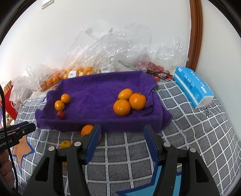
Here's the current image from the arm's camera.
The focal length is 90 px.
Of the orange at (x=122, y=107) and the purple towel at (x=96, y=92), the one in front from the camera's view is the orange.
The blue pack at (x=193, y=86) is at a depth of 21.9 cm.
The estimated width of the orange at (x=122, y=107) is 4.0 cm.
